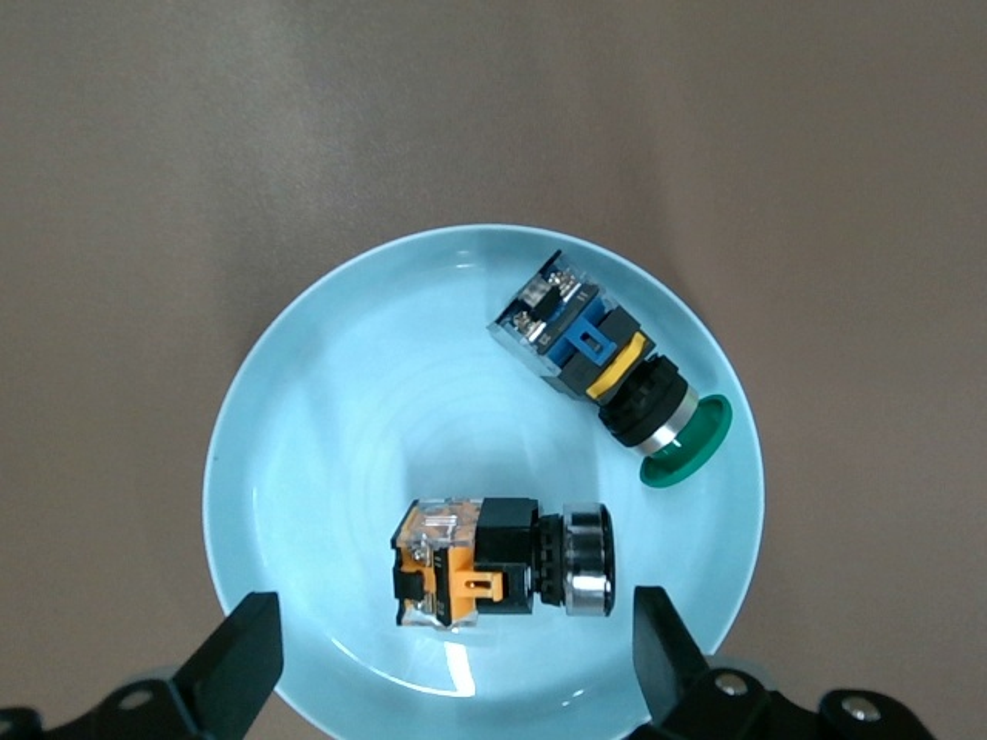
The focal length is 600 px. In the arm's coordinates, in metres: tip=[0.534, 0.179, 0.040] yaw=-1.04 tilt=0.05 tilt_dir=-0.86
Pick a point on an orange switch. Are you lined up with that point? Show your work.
Orange switch: pixel (464, 563)
Spot straight below the gripper: (461, 581)
Offset right in the picture ≈ 0.001 m
Offset up in the picture ≈ 0.005 m
Picture right, in the arm's axes = (cos(yaw), sin(yaw)) = (cos(-1.04), sin(-1.04)) = (0.506, -0.862)
Picture up, in the arm's axes = (-sin(yaw), cos(yaw)) = (0.862, 0.506)
Move = offset right × picture right + offset up × picture up = 0.001 × (0.506, -0.862) + 0.005 × (0.862, 0.506) = (0.005, 0.002) m
New position = tip + move = (0.534, 0.179) + (0.005, 0.002) = (0.539, 0.181) m
Distance to move = √(0.005² + 0.002²) = 0.005 m
Lined up (within 0.02 m)? 0.005 < 0.02, so yes
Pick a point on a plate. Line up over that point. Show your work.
Plate: pixel (309, 433)
Spot straight below the gripper: (461, 581)
Offset right in the picture ≈ -0.052 m
Offset up in the picture ≈ 0.040 m
Picture right, in the arm's axes = (cos(yaw), sin(yaw)) = (cos(-1.04), sin(-1.04)) = (0.506, -0.862)
Picture up, in the arm's axes = (-sin(yaw), cos(yaw)) = (0.862, 0.506)
Move = offset right × picture right + offset up × picture up = -0.052 × (0.506, -0.862) + 0.040 × (0.862, 0.506) = (0.008, 0.065) m
New position = tip + move = (0.534, 0.179) + (0.008, 0.065) = (0.542, 0.244) m
Distance to move = √(0.008² + 0.065²) = 0.065 m
Lined up before the move (within 0.02 m)? 0.065 ≥ 0.02, so no
